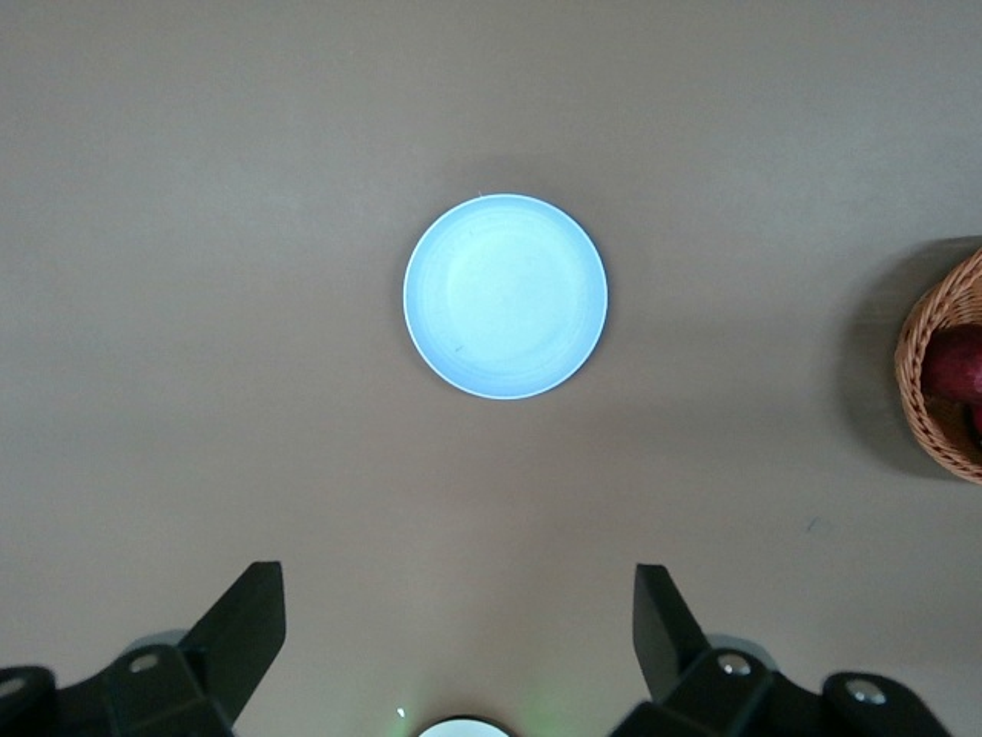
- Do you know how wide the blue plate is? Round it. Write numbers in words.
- twenty centimetres
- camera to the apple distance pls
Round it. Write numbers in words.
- fifty-one centimetres
